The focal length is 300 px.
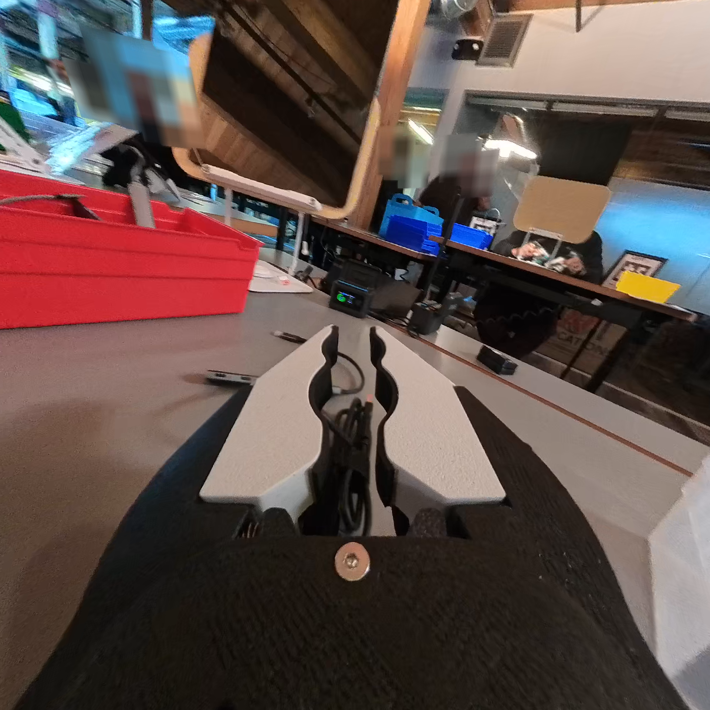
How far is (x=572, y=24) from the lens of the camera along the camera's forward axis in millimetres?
2777

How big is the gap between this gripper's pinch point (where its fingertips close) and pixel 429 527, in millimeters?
107

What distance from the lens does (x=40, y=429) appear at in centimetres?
18.4

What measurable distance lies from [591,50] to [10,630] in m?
4.550

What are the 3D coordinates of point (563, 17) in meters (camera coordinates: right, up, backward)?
(1.960, 3.174, -2.802)

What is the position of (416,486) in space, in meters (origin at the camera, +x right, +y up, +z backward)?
(0.014, -0.029, -0.067)

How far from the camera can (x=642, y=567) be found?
0.220 meters

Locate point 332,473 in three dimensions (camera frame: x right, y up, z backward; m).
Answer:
(-0.015, -0.079, -0.199)

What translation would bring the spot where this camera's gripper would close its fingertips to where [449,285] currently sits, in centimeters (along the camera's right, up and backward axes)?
(66.4, 47.6, -193.8)

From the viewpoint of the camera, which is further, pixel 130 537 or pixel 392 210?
pixel 392 210

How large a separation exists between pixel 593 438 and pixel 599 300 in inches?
54.48

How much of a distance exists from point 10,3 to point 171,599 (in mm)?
7364

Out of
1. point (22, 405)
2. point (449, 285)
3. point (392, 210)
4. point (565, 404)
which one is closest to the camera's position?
point (22, 405)

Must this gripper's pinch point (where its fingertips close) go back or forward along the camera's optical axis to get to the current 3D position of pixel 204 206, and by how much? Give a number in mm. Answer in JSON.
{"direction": "forward", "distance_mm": 718}

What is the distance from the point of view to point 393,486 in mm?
72

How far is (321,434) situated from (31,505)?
0.174 metres

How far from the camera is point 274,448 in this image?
75 millimetres

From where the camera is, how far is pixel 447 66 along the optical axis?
11.215ft

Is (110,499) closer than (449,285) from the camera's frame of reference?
Yes

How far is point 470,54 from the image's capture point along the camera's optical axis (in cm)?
320.4

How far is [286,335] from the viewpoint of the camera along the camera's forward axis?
1.293ft

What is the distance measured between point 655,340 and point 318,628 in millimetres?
4192

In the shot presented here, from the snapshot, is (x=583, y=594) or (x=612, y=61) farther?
(x=612, y=61)

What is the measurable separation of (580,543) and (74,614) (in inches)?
7.04

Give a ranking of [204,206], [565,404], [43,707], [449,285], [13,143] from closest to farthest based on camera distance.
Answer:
1. [43,707]
2. [565,404]
3. [13,143]
4. [204,206]
5. [449,285]

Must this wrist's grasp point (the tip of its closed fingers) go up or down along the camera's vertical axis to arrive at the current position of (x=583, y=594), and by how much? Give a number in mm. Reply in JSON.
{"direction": "down", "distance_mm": 53}

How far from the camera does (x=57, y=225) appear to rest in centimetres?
23.7
